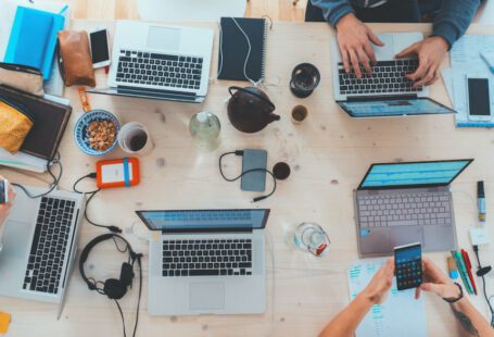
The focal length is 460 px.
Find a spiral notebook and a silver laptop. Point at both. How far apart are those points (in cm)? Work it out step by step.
Spiral notebook: pixel (241, 48), depth: about 149.5 cm
Silver laptop: pixel (206, 262), depth: about 138.2 cm
Offset in the image plane: about 68.4 cm
Depth offset = 149.5 - 138.2 = 11.3 cm
Straight-line distance = sqrt(offset in the image plane^2 + depth offset^2) = sqrt(68.4^2 + 11.3^2) = 69.3 cm
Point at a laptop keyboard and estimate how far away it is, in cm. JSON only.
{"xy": [49, 246], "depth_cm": 135.1}
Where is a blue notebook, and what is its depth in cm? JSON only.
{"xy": [34, 39], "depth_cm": 143.7}
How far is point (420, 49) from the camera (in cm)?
146.2
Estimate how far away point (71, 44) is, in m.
1.43
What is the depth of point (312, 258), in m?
1.41
